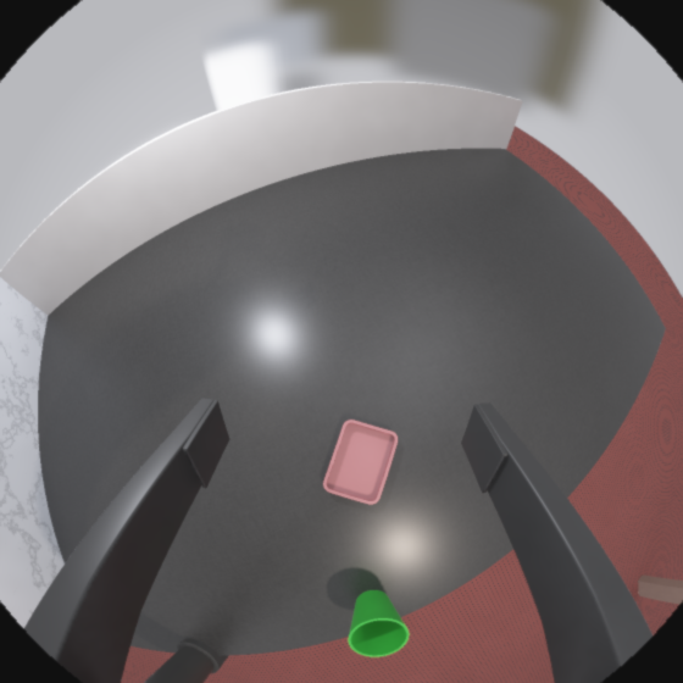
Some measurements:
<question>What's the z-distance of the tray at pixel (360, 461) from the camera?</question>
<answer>14.4 inches</answer>
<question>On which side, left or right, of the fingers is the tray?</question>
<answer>right</answer>
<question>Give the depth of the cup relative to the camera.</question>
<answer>8.3 inches</answer>
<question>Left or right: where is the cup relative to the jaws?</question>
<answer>right</answer>
